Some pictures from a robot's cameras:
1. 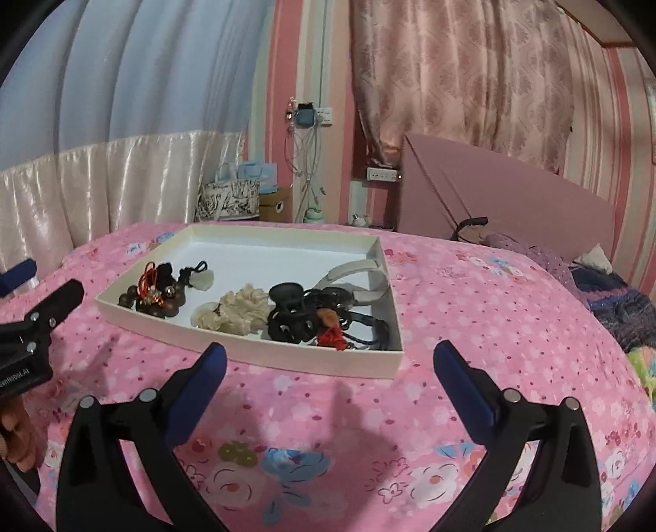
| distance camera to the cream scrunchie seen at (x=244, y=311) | 8.1 inches. |
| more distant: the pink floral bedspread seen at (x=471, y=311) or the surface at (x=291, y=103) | The surface at (x=291, y=103). |
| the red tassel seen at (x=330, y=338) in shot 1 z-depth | 7.7 inches. |
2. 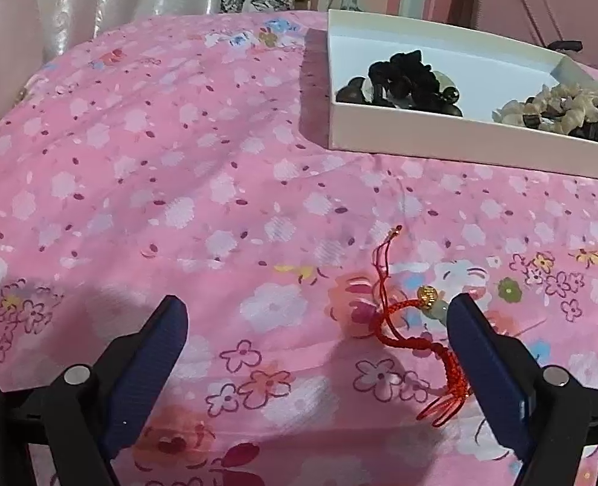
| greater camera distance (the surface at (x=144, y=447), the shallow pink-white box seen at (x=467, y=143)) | The shallow pink-white box seen at (x=467, y=143). |
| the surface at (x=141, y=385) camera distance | 3.2 inches. |
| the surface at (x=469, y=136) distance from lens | 8.4 inches. |
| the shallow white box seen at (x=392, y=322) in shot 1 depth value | 8.7 inches. |
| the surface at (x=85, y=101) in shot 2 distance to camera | 10.1 inches. |
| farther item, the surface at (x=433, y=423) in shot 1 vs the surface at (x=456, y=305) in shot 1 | The surface at (x=456, y=305) in shot 1. |
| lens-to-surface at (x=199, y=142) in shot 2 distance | 8.9 inches. |
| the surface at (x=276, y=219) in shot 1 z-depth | 43.6 inches. |
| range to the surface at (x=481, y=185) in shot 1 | 40.9 inches. |
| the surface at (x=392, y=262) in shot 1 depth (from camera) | 14.7 inches. |
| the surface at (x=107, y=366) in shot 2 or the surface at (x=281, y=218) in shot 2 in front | The surface at (x=107, y=366) in shot 2. |
